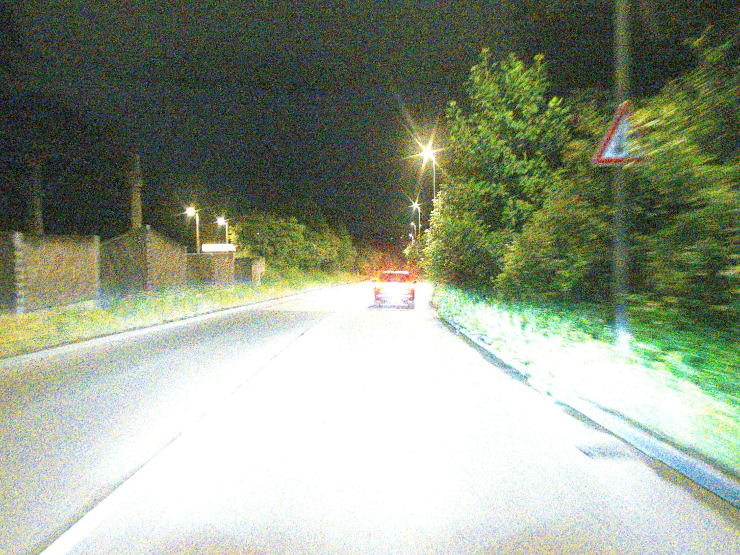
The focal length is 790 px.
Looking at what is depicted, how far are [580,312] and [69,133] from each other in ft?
227

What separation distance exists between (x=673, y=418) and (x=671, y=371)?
1539mm

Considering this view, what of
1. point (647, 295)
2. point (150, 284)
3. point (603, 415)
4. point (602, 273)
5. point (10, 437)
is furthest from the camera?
point (150, 284)

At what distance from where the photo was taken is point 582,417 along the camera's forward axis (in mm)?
8517

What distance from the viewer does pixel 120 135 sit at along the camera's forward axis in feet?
201

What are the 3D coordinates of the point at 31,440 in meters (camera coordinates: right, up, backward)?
(-3.11, -1.43, -7.29)

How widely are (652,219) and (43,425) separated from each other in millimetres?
8926

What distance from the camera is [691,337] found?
819 centimetres

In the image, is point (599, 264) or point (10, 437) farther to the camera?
point (599, 264)

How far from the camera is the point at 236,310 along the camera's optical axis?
2967cm

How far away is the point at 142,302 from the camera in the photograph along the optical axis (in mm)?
21153

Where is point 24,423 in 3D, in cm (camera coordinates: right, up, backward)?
(-347, -139, -795)

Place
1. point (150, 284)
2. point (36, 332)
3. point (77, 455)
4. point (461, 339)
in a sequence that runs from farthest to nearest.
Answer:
1. point (150, 284)
2. point (461, 339)
3. point (36, 332)
4. point (77, 455)

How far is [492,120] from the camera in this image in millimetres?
19605

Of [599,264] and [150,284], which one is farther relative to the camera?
[150,284]

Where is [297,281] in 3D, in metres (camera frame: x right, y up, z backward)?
(-4.64, -0.24, -50.88)

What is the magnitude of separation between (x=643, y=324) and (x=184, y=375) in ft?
21.5

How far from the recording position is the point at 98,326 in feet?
55.6

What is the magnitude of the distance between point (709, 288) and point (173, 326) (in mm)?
15722

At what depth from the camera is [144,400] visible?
945cm

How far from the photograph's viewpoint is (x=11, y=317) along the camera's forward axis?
14.5 m

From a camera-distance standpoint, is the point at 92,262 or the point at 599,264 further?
the point at 92,262

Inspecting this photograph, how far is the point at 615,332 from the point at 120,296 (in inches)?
581
